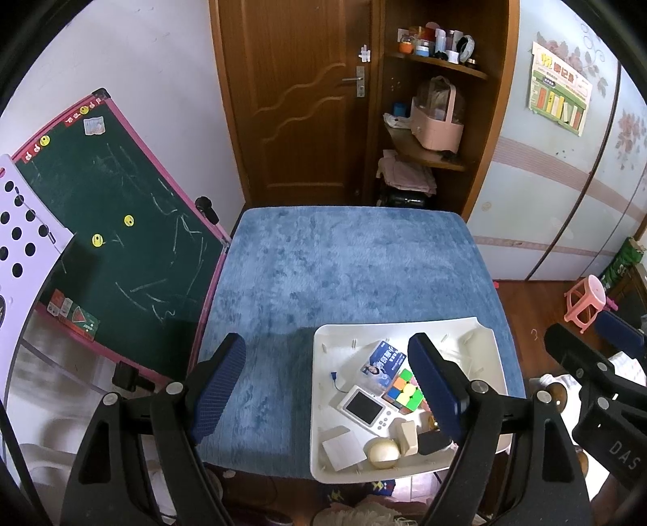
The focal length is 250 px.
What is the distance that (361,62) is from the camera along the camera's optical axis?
919 millimetres

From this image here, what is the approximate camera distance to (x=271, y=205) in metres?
1.699

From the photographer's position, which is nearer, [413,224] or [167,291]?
[167,291]

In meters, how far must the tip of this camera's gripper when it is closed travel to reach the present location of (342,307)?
0.351

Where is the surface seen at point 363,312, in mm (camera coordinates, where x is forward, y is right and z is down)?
(469, 75, 81)

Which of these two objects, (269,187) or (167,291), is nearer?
(167,291)

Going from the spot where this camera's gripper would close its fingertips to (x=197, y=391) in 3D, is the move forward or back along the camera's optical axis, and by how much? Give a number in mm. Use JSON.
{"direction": "back", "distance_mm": 59}

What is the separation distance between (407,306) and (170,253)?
573 millimetres

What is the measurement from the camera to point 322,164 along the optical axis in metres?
1.431

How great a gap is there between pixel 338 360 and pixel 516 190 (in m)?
1.006

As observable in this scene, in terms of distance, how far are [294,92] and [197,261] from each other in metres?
1.044

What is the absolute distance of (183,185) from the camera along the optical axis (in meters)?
0.908

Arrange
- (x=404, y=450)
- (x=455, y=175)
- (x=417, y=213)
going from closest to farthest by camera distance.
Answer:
(x=404, y=450) < (x=417, y=213) < (x=455, y=175)

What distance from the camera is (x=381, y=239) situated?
23.32 inches

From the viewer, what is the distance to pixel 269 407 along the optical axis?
359 mm

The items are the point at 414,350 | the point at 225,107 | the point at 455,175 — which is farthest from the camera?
the point at 225,107

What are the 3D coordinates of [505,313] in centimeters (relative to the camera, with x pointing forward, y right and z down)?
(113.3, 103.8, 24.5)

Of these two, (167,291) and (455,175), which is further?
(455,175)

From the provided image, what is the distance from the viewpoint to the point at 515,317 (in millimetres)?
1107

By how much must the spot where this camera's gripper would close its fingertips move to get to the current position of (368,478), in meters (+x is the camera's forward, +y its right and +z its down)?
(0.109, 0.059, 0.239)

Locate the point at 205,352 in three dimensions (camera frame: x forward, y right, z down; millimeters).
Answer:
(419, -227, 157)

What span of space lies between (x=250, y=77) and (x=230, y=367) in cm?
144.5

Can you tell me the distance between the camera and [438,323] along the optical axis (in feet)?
1.190

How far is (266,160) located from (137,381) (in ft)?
4.589

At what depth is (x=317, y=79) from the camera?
1.015 m

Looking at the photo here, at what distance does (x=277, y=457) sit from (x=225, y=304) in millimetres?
316

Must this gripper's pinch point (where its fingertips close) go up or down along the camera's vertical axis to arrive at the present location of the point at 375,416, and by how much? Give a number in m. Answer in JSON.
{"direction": "down", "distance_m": 0.187}
